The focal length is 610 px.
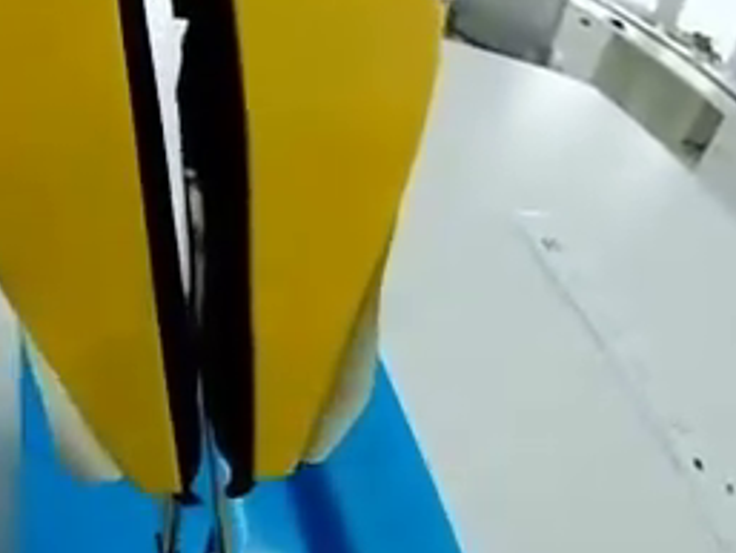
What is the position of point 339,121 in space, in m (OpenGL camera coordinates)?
(-0.002, 0.014, -0.054)

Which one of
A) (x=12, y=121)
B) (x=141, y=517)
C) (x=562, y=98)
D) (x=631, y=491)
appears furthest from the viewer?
(x=562, y=98)

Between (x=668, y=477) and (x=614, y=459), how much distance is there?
47 millimetres

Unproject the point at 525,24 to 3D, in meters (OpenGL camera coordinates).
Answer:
(0.712, 1.036, -2.350)

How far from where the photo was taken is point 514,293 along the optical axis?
1.277ft

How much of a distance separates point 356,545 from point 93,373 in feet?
0.54

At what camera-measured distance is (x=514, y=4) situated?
2.33 metres

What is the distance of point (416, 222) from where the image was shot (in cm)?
40.9

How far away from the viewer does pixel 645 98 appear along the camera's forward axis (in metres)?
2.84

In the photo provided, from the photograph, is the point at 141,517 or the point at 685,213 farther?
the point at 685,213

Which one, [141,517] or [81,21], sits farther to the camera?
[141,517]

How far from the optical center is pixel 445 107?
61.7cm

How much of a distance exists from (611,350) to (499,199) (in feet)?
0.53

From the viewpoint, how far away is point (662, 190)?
2.449 feet

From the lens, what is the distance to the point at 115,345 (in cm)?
5.0

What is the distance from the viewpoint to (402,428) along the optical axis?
0.642 feet

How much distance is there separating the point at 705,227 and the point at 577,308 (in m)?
0.45

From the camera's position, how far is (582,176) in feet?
2.07

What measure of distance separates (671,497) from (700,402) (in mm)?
113

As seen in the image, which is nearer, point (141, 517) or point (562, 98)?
point (141, 517)

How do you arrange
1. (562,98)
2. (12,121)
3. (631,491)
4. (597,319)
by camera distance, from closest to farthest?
(12,121), (631,491), (597,319), (562,98)

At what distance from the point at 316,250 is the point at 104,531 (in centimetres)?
16.5

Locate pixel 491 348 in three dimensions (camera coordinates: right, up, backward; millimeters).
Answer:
(70, -39, -336)
